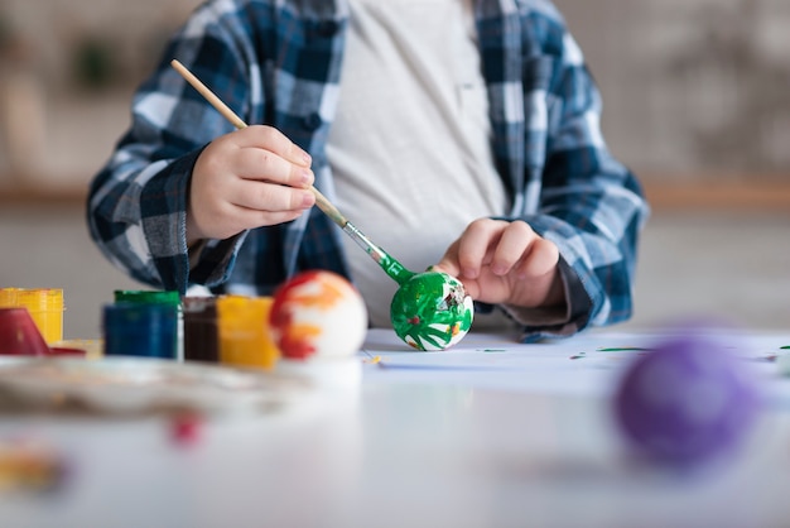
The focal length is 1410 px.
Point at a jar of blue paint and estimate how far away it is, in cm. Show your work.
Position in the image: (140, 330)
Edge pixels: (102, 326), (177, 334)
Span in the image = √((177 - 102)² + (334 - 326)²) = 75 px
True span ≈ 3.4 cm
Depth = focal length × true span / span in the image = 1410 × 3.4 / 75 = 63.9 cm
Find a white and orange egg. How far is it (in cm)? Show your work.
Position in the image: (318, 317)
Edge pixels: (270, 316), (366, 317)
Span in the image = √((366 - 270)² + (317 - 316)²) = 96 px
True span ≈ 4.3 cm
Depth = focal length × true span / span in the image = 1410 × 4.3 / 96 = 63.2 cm
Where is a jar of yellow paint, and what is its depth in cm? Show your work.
Position in the image: (245, 331)
Edge pixels: (234, 294), (256, 366)
Span in the image = √((256 - 234)² + (366 - 294)²) = 75 px
True span ≈ 3.5 cm
Depth = focal length × true span / span in the image = 1410 × 3.5 / 75 = 65.8 cm
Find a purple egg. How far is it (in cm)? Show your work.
Position in the image: (687, 401)
Edge pixels: (617, 418), (754, 383)
Span in the image = √((754 - 617)² + (418 - 383)²) = 141 px
True span ≈ 4.9 cm
Depth = focal length × true span / span in the image = 1410 × 4.9 / 141 = 49.0 cm
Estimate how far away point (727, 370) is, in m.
0.49
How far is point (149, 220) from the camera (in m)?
0.90
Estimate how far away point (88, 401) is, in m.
0.54
